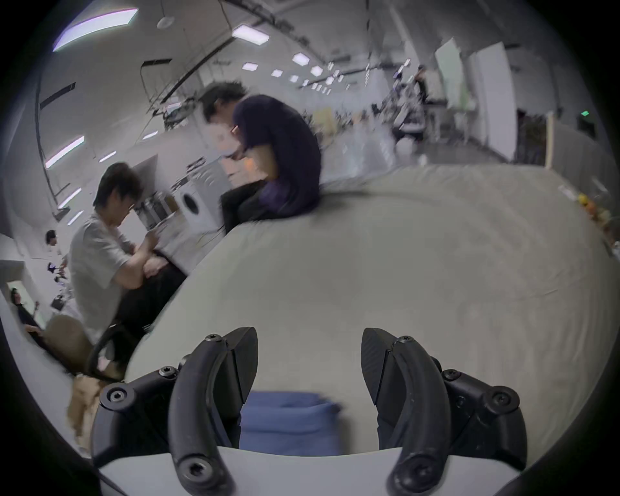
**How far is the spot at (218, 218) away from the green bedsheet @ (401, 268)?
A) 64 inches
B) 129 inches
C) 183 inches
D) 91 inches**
D) 91 inches

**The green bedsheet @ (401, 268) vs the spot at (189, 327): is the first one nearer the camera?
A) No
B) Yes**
B) Yes

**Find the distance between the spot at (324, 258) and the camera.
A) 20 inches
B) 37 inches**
A) 20 inches

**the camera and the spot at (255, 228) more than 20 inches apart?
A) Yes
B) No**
A) Yes

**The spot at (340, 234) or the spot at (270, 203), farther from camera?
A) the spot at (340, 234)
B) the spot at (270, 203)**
B) the spot at (270, 203)

